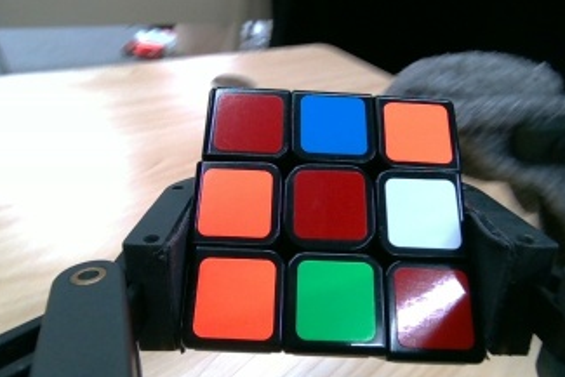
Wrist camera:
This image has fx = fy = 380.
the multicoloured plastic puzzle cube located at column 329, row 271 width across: 0.061 metres
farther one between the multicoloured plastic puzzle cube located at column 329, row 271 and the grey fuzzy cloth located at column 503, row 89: the grey fuzzy cloth
